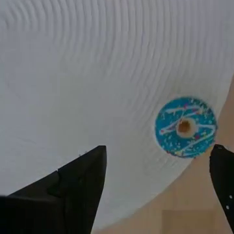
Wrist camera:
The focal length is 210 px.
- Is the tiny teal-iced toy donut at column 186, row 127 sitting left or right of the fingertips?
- right
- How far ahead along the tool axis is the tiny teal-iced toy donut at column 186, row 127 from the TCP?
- 4.9 centimeters
